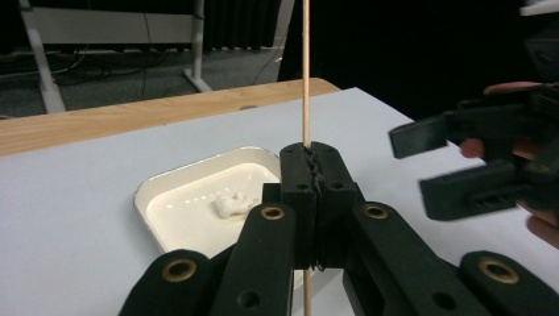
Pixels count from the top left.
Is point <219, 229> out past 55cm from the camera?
no
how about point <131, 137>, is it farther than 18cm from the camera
yes
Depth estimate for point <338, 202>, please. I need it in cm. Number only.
7.8
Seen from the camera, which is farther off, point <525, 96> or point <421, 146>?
point <421, 146>
